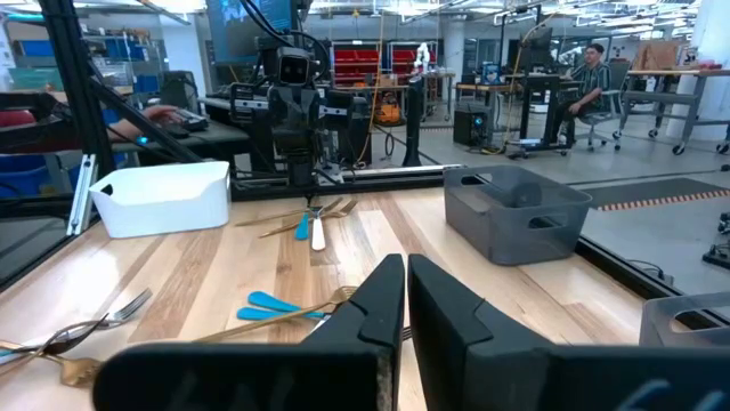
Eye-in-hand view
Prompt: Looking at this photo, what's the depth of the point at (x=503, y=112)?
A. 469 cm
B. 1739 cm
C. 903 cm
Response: A. 469 cm

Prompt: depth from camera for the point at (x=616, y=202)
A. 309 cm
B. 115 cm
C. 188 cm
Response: A. 309 cm

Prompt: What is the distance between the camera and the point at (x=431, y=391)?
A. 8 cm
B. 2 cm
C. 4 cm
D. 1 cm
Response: A. 8 cm

